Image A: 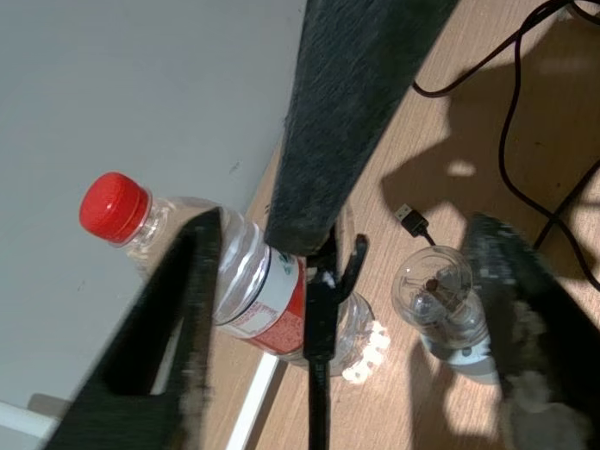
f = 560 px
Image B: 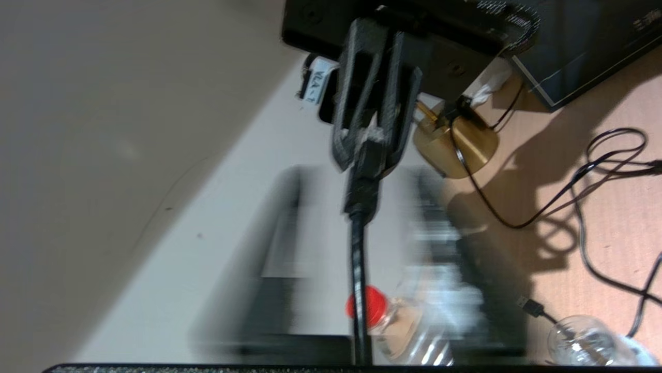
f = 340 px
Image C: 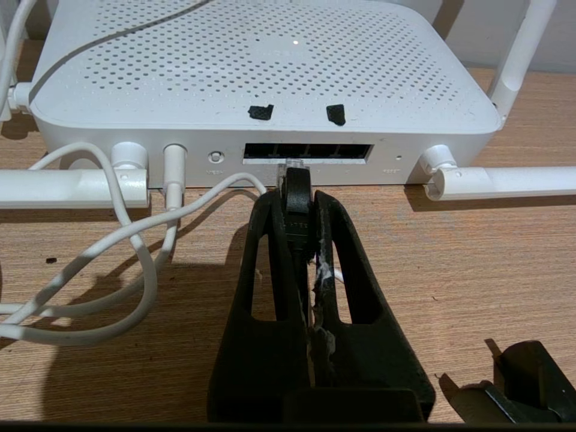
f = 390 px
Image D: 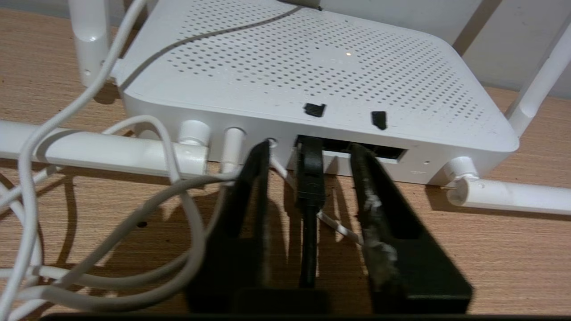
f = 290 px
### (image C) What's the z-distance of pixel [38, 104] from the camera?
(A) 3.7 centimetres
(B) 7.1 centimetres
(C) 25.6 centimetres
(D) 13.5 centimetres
(D) 13.5 centimetres

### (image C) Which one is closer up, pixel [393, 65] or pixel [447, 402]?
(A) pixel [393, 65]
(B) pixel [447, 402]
(B) pixel [447, 402]

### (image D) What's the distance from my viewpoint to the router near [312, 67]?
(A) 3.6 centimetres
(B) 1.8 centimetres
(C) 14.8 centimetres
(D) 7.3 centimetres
(C) 14.8 centimetres

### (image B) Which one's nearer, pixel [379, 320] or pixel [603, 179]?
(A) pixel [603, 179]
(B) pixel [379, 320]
(B) pixel [379, 320]

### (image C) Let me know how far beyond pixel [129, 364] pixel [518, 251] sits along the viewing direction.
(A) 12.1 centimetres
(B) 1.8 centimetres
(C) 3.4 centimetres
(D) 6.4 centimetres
(D) 6.4 centimetres

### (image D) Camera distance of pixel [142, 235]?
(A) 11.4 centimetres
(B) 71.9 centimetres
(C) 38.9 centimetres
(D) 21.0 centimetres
(A) 11.4 centimetres

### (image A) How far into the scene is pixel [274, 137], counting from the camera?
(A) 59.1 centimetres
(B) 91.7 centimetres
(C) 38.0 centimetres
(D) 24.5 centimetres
(A) 59.1 centimetres

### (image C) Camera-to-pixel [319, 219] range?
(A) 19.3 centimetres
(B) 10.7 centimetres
(B) 10.7 centimetres

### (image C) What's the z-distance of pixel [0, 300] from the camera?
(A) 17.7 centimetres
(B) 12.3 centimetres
(B) 12.3 centimetres

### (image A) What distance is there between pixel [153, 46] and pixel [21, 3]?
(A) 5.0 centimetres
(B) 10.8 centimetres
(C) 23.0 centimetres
(B) 10.8 centimetres

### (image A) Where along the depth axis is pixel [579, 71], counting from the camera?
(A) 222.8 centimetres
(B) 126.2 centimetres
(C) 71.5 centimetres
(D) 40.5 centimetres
(D) 40.5 centimetres

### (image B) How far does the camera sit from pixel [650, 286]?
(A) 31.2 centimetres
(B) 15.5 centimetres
(A) 31.2 centimetres

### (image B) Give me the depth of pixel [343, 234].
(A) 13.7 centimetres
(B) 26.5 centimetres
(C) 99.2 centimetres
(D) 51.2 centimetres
(D) 51.2 centimetres

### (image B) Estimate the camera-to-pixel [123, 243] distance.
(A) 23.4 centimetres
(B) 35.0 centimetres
(B) 35.0 centimetres

